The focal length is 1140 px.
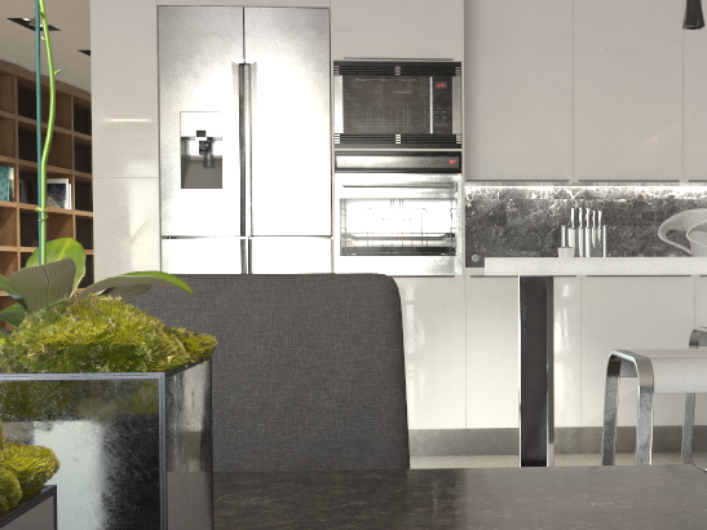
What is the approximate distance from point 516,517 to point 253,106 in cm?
521

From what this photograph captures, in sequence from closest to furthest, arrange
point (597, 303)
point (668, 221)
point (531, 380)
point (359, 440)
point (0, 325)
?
point (359, 440) → point (531, 380) → point (668, 221) → point (597, 303) → point (0, 325)

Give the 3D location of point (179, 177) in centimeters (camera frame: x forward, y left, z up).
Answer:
(601, 88, 45)

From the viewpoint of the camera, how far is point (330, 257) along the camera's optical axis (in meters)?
5.98

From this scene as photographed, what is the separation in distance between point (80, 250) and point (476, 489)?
484 millimetres

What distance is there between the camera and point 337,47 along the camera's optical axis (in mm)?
5977

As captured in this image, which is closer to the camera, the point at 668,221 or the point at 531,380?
the point at 531,380

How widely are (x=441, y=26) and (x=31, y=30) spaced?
288cm

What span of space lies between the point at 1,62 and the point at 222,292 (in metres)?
7.49

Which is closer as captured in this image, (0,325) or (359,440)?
(359,440)

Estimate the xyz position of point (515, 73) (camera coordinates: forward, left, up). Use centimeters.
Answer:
(619, -88, 105)

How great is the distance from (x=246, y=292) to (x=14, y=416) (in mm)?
860

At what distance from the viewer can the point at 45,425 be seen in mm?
613

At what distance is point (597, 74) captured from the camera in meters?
6.17

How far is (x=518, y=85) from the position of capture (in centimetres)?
619

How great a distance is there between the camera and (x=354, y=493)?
41.4 inches

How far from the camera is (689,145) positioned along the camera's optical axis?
20.2 ft

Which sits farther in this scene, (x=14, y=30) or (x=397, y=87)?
(x=14, y=30)

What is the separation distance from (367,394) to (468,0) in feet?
16.6

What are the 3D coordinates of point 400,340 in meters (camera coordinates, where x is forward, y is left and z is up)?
(1.46, -0.06, -0.10)

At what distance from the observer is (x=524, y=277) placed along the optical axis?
8.32 ft

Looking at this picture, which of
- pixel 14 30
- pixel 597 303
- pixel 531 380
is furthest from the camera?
pixel 14 30

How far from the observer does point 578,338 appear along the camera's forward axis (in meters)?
5.91
